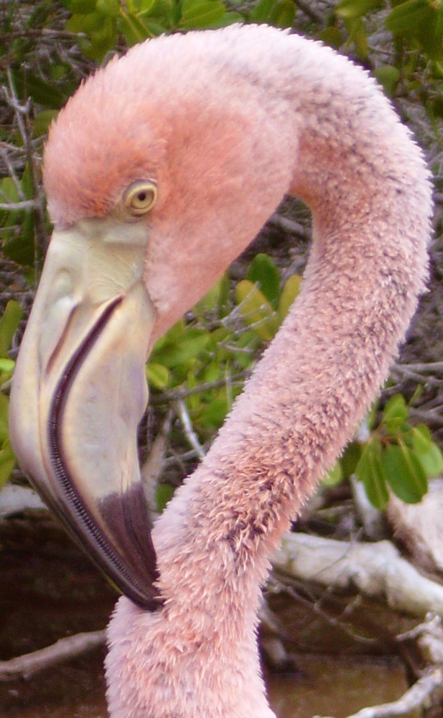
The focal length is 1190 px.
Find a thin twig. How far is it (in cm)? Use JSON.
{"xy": [189, 428], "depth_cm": 47.4}
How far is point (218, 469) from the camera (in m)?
0.345
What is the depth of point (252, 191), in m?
0.335
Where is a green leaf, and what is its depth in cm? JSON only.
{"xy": [373, 475], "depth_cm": 48.9}
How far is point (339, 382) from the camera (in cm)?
34.9
